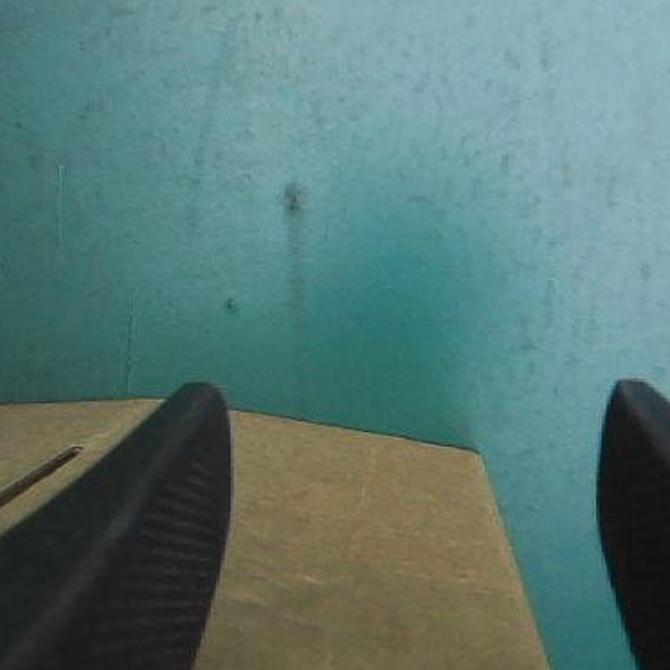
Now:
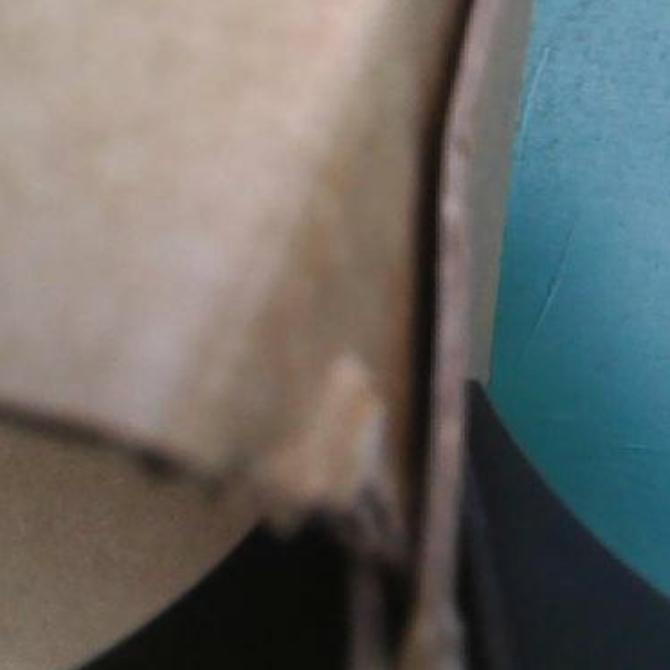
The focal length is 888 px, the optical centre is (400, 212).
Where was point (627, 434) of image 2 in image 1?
hidden
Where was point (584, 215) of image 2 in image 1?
[138, 305]
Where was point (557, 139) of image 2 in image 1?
[96, 246]
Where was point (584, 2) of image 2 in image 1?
[82, 117]
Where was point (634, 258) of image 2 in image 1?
[189, 329]
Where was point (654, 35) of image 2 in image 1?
[151, 134]
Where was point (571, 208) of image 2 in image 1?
[126, 302]
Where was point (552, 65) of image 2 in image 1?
[71, 181]
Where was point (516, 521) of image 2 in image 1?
on the gripper
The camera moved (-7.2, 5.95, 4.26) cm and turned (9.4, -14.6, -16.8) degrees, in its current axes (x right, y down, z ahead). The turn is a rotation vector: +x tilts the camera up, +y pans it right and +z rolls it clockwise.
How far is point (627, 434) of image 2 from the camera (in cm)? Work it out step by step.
In image 1: hidden, so can't triangulate
Depth: about 22.9 cm
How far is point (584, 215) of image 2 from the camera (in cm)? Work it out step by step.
In image 1: (138, 305)
Lens distortion: small
With the camera's turn undone = (138, 305) rotated by (-9.4, 14.6, 16.8) degrees = (329, 401)
Parallax in x = 329 - 584 = -255 px
Pixels from centre = 329 - 400 = -71 px
Depth = (focal length * move right - pixels from centre * move ahead) / parallax = (888 * (-7.2) - (-71) * 4.26) / (-255) = (-6393.6 - (-302.46)) / (-255) = -6091.14 / (-255) = 23.9 cm
